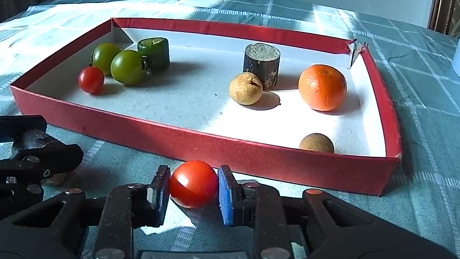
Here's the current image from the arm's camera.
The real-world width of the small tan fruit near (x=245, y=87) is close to twenty-seven millimetres.
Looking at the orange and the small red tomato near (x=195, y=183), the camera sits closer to the small red tomato.
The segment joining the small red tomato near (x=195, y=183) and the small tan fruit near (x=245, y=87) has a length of one hundred eighteen millimetres.
